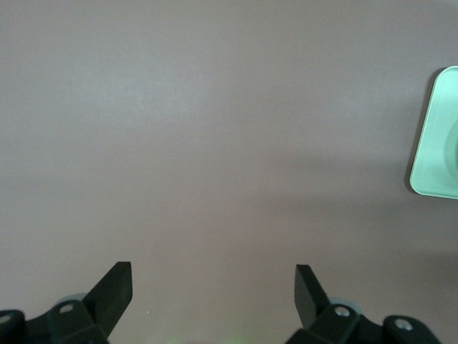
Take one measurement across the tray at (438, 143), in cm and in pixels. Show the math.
Real size ≈ 23.8 cm
Edge pixels: (433, 83), (433, 196)
Size in pixels = 196 - 83 = 113 px
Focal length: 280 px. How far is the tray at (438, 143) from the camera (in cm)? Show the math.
Depth = focal length * real size / size in pixels = 280 * 23.8 / 113 = 59.0 cm
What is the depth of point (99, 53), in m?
0.565
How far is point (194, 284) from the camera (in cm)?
65.4
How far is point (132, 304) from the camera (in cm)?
66.7
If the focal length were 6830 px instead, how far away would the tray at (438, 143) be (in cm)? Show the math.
Depth = focal length * real size / size in pixels = 6830 * 23.8 / 113 = 1438.5 cm
